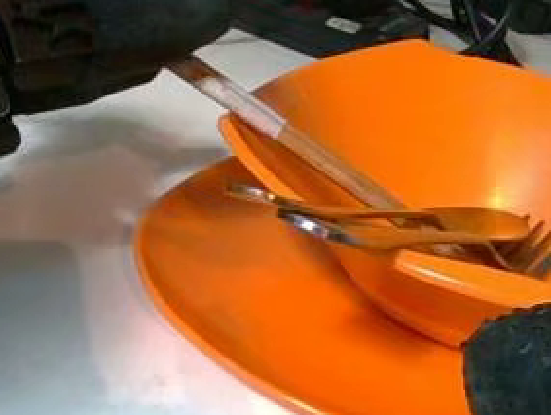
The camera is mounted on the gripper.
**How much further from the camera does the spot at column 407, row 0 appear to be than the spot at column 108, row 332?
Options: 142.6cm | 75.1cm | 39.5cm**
39.5cm

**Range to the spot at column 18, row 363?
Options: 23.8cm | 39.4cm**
23.8cm

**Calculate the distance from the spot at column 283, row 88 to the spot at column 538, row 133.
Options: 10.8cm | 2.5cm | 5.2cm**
10.8cm

